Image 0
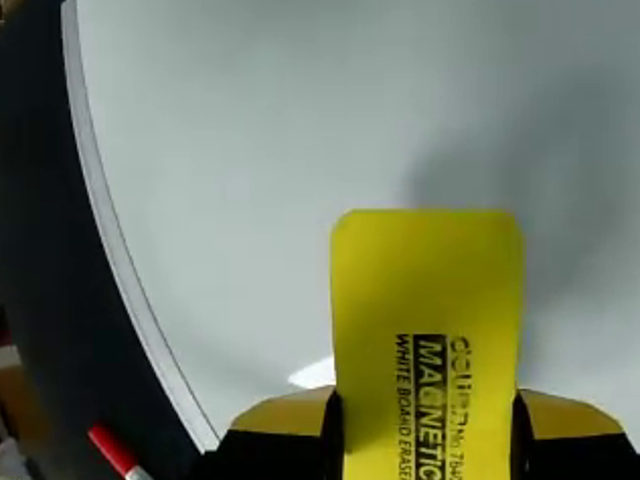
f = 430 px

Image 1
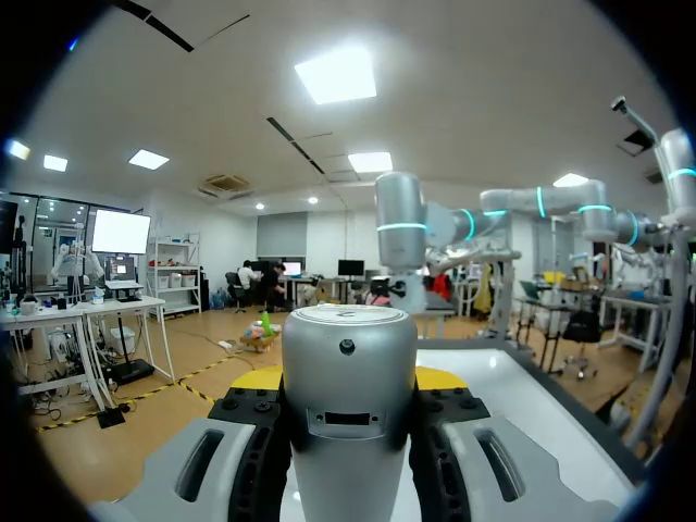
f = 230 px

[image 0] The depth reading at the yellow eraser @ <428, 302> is 9.4 cm.
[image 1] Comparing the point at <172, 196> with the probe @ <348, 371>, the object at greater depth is the point at <172, 196>.
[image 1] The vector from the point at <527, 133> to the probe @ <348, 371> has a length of 315.1 cm.
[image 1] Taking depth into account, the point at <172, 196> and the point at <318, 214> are 340.1 cm apart.
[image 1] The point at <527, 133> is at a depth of 177.7 cm.
